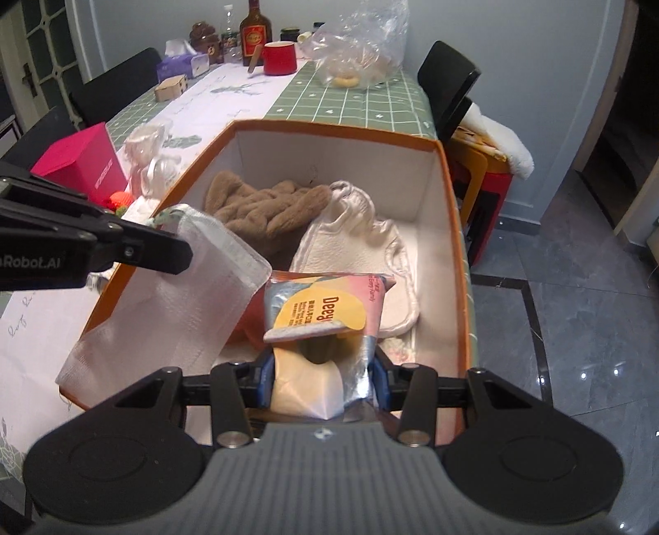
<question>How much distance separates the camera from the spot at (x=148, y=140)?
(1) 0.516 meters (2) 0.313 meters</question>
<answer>2</answer>
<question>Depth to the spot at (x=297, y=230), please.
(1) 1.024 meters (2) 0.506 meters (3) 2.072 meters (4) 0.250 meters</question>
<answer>4</answer>
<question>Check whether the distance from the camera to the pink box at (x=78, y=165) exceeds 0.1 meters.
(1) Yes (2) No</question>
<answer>1</answer>
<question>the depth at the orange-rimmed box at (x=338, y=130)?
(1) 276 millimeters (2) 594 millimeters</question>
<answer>1</answer>
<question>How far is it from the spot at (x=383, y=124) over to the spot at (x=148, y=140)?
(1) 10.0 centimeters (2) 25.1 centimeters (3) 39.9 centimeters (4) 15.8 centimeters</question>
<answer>3</answer>
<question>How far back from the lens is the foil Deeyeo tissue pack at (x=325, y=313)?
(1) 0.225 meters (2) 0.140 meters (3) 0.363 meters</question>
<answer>2</answer>
